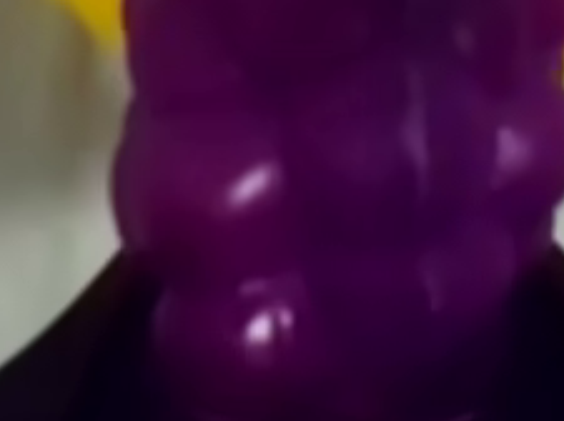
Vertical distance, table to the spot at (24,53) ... 0.0 cm
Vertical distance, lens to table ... 36.6 cm
